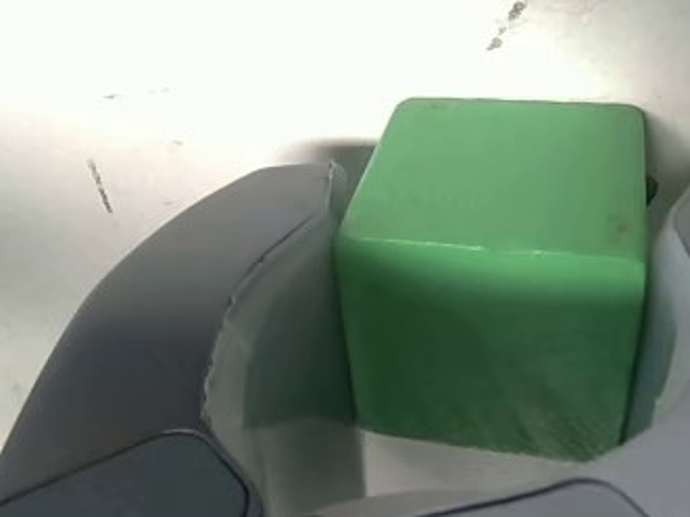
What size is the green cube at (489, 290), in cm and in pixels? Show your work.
Real size ≈ 5.3 cm
Edge pixels: (484, 446), (496, 102)
Apparent size = √((496 - 484)² + (446 - 102)²) = 344 px
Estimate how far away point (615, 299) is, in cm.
10.0
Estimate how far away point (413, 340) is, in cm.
11.3
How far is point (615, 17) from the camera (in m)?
0.120
